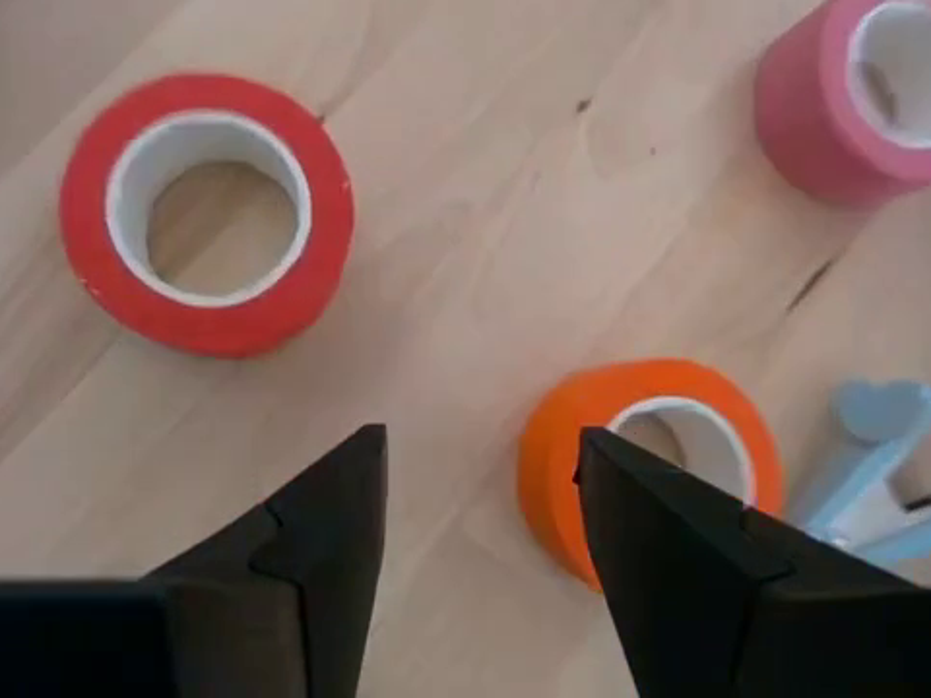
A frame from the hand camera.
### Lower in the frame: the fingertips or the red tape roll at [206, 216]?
In the frame, the fingertips appear lower than the red tape roll at [206, 216].

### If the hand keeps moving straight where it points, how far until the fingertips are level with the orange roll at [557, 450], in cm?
Still 4.1 centimetres.

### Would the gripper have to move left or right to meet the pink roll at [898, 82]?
Right, I think.

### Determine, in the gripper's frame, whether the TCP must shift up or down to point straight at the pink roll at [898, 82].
In the tool frame, pointing straight at the pink roll at [898, 82] requires the gripper to move up.

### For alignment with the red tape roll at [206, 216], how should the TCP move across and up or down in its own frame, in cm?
To center the red tape roll at [206, 216] on the tool axis, the gripper moves 6.6 centimetres left and 3.1 centimetres up.

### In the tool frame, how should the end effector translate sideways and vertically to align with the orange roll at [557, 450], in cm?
In gripper coordinates, pointing the fingers straight at the orange roll at [557, 450] calls for a shift of 2.1 centimetres right and 2.3 centimetres down.

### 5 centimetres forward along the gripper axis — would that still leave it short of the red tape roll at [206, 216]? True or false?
True

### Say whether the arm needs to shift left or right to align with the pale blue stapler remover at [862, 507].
My answer: right.

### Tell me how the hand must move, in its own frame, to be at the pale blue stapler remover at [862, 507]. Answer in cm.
Move the gripper 10.6 centimetres right, 4.4 centimetres down and 4.6 centimetres forward.

